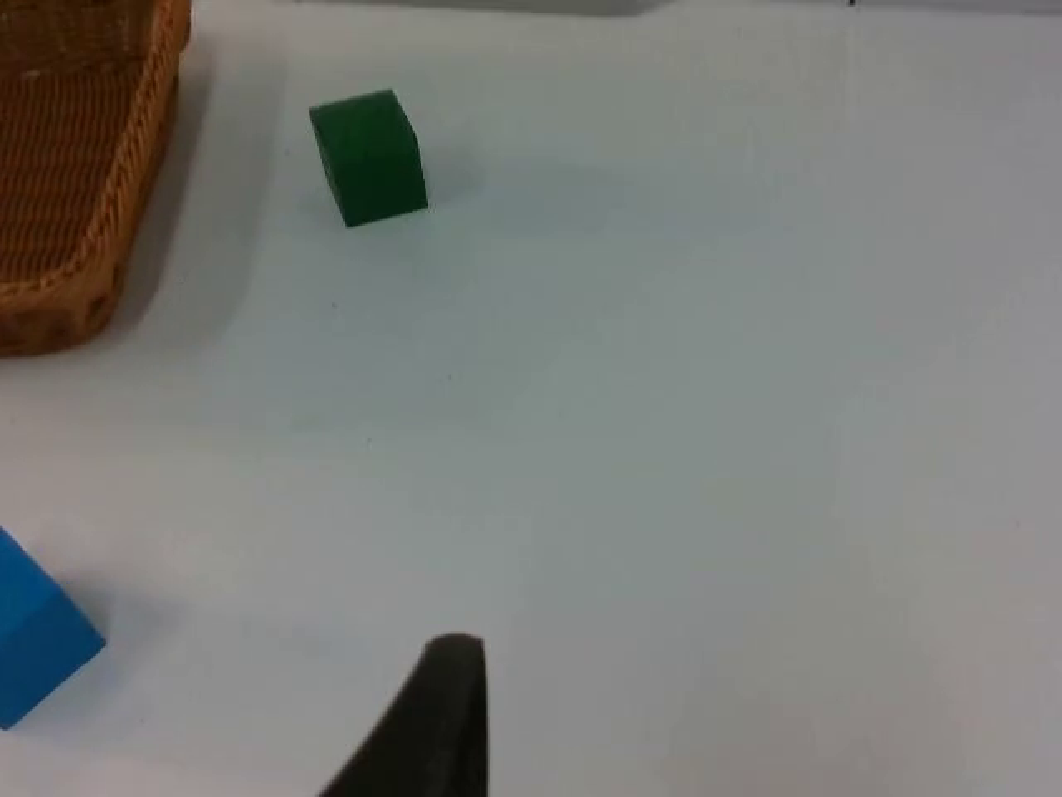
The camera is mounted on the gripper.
- Between the blue cube seen at 45,638 and the green cube seen at 367,140, which would min() with key set to pixel x return, the green cube seen at 367,140 or the blue cube seen at 45,638?
= the blue cube
- Would the blue cube seen at 45,638 have to move leftward in the image to sit directly above or below the green cube seen at 367,140?
= no
